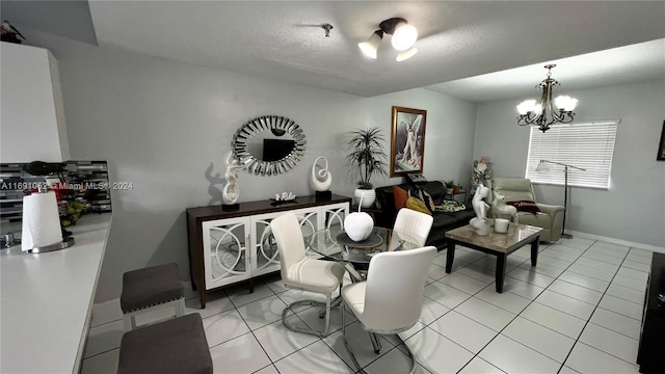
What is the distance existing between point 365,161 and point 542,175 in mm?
3609

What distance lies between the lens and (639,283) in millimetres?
2920

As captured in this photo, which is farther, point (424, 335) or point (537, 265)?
point (537, 265)

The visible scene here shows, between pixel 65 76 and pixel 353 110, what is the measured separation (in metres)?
2.87

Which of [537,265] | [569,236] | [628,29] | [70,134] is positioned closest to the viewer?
[628,29]

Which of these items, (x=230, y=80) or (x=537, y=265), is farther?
(x=537, y=265)

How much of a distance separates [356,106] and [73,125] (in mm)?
2954

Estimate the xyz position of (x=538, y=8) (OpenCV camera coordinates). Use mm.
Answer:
(1086, -938, 1384)

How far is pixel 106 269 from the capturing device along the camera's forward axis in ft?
7.37

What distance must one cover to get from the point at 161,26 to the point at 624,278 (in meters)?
5.10

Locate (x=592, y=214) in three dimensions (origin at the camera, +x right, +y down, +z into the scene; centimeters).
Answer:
(431, 46, 436)

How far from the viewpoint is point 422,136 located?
4645mm

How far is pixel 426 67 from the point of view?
2.33 m

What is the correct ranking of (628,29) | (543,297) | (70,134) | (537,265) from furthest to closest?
(537,265)
(543,297)
(70,134)
(628,29)

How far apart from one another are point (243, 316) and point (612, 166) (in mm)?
5695

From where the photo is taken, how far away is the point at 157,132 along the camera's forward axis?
232 centimetres

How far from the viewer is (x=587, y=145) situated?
4367 millimetres

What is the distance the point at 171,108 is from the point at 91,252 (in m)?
1.45

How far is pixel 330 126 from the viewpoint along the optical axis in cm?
345

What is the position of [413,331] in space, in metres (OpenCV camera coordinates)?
(0.64, 1.16, 2.10)

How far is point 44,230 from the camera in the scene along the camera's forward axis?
1.38 meters

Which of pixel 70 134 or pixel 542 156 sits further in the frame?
pixel 542 156

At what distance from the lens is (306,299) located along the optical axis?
2.50m
